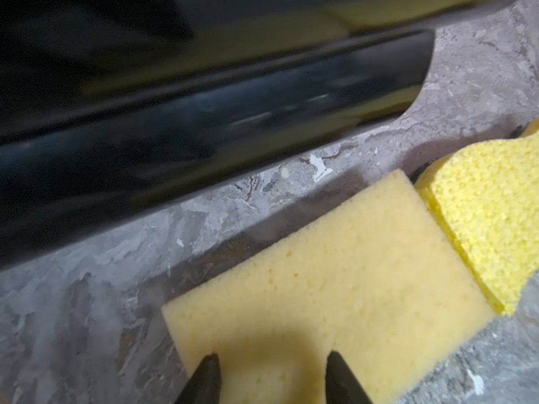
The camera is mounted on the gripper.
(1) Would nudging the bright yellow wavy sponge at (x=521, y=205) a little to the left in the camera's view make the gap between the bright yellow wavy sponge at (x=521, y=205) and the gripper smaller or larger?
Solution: smaller
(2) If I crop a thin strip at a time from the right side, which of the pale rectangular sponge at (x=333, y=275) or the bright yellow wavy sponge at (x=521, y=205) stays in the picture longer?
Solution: the pale rectangular sponge
